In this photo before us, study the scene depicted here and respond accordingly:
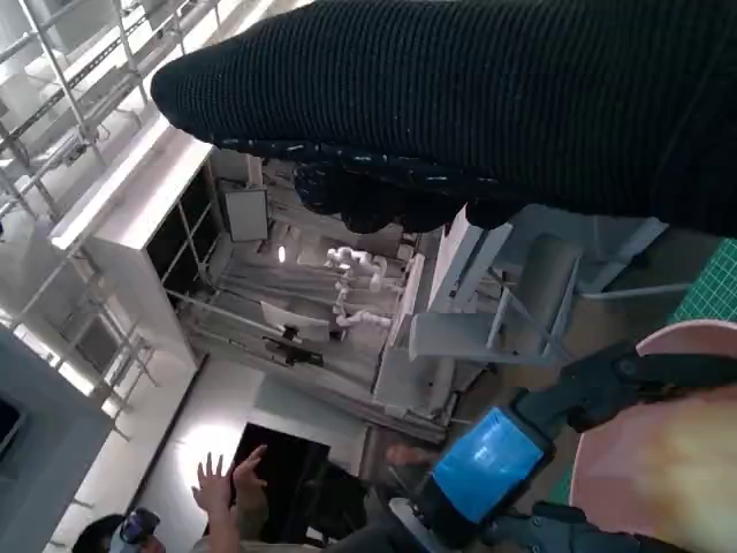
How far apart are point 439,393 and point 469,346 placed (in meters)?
1.44

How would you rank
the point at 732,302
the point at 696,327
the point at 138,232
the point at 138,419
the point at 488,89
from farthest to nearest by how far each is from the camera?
the point at 138,419
the point at 138,232
the point at 732,302
the point at 696,327
the point at 488,89

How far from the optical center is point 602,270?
186.7cm

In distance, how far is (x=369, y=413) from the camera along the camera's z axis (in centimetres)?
409.7

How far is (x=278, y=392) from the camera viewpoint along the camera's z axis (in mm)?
4364

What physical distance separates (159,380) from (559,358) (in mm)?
3876

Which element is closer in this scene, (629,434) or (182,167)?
(629,434)

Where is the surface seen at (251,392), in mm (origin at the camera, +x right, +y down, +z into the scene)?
(-1085, 1103, 4345)

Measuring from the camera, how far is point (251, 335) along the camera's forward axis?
14.158ft

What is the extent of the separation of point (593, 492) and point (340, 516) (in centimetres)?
254.7

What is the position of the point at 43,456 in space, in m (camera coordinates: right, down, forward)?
(-1.922, 1.080, 2.738)

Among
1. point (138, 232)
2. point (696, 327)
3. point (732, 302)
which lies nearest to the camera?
point (696, 327)

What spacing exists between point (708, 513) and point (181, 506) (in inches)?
168.34

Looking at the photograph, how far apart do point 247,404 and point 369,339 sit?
128.1cm

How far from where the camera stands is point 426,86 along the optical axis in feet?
0.32

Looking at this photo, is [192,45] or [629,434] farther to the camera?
[192,45]

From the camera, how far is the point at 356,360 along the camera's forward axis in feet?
14.13

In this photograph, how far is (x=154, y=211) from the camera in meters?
3.08

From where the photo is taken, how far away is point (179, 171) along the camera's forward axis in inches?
129.90

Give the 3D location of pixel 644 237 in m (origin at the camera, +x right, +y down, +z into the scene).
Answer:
(1.029, -0.137, 1.711)

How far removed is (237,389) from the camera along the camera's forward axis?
4343 millimetres

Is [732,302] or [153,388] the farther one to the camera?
[153,388]

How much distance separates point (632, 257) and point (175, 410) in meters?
3.85
